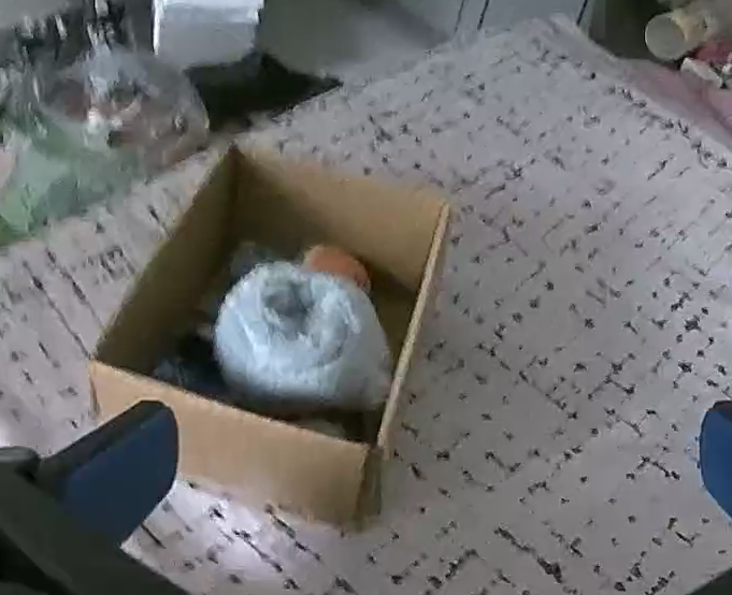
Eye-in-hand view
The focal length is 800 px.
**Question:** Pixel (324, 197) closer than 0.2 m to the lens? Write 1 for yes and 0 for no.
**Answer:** 0

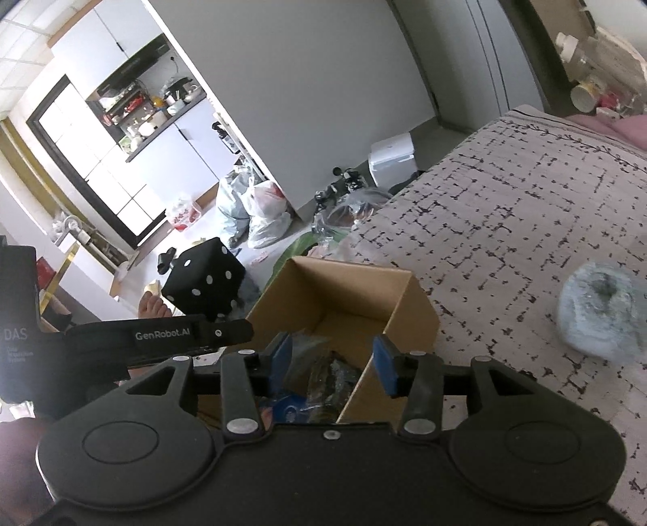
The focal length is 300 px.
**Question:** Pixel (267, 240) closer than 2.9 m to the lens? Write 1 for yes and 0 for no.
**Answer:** 1

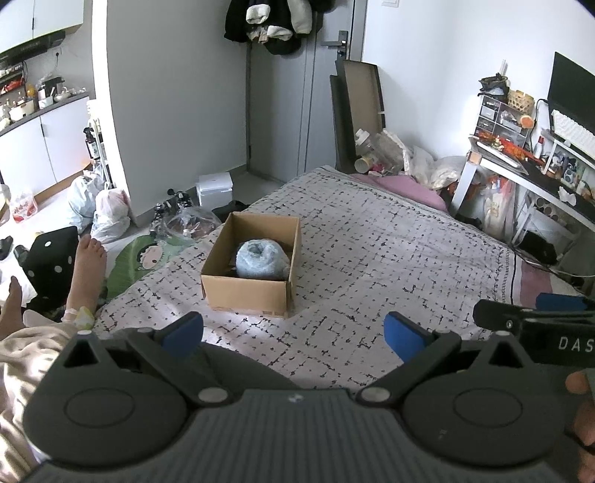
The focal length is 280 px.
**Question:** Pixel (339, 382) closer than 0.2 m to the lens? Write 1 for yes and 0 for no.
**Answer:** 0

